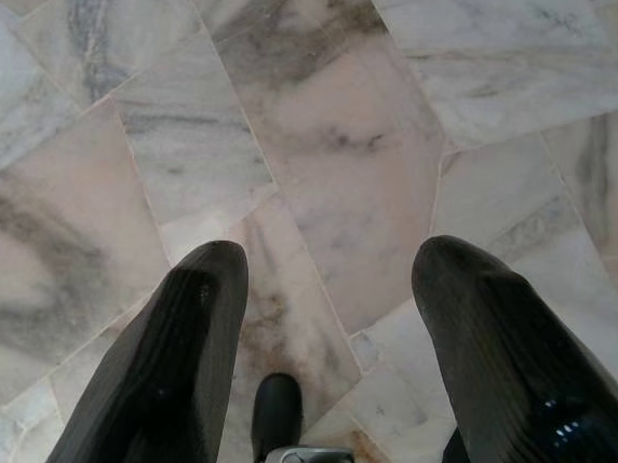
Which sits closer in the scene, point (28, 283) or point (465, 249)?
point (465, 249)

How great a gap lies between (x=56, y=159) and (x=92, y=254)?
18.3 centimetres

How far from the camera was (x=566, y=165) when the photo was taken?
2.768ft

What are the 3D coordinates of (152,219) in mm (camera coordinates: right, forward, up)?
(-261, 732, 20)

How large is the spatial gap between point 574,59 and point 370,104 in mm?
443

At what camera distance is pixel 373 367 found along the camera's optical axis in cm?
70.4

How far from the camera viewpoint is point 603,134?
867mm

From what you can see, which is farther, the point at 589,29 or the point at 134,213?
the point at 589,29

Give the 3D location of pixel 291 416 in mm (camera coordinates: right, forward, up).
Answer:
(-26, 656, -276)

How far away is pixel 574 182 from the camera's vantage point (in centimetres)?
83.6

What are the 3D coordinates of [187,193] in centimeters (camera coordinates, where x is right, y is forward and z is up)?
(-20.7, 74.6, 6.4)

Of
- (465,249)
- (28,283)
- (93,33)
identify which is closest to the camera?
(465,249)

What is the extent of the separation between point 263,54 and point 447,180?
0.415 m

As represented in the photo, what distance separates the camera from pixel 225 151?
2.520 ft

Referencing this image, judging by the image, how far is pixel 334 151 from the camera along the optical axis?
2.581 feet

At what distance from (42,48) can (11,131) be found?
0.169 m

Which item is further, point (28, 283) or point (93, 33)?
point (93, 33)

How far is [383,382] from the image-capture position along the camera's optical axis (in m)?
0.700

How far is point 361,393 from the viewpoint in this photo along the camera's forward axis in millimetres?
693

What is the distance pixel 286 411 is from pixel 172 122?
521 millimetres

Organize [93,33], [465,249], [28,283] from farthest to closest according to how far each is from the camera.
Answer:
[93,33] → [28,283] → [465,249]

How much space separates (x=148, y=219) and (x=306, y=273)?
0.279m

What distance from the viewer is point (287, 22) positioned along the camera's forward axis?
0.842 metres
